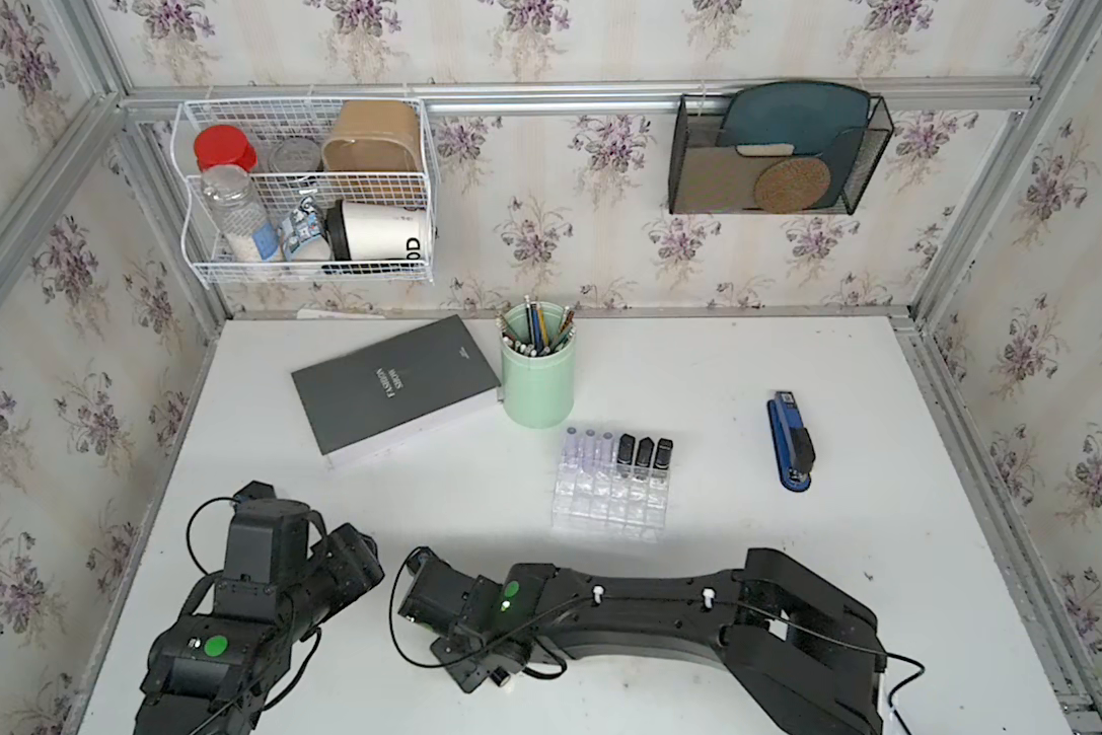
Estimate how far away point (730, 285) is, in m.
1.24
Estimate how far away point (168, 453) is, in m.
1.10
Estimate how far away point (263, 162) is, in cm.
95.9
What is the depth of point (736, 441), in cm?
108.0
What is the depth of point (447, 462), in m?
1.03
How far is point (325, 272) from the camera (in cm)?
96.6
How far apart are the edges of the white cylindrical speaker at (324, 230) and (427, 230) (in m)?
0.13
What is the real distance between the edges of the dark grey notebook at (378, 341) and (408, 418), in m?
0.15
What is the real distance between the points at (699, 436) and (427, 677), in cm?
49.1
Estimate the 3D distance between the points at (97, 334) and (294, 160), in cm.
33.7
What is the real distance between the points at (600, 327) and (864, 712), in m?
0.82
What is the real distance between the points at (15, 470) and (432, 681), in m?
0.52
